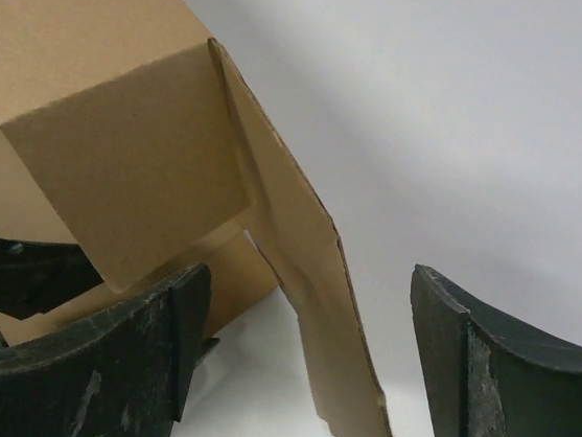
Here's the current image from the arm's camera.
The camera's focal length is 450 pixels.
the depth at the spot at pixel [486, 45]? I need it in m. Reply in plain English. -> The depth of the spot at pixel [486, 45] is 0.351 m.
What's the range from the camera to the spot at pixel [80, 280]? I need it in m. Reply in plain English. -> From the lens, the spot at pixel [80, 280] is about 0.237 m away.
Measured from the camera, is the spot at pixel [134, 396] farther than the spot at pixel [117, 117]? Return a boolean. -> false
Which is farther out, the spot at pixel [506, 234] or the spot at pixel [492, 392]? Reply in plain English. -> Between the spot at pixel [506, 234] and the spot at pixel [492, 392], the one lying at greater depth is the spot at pixel [506, 234].
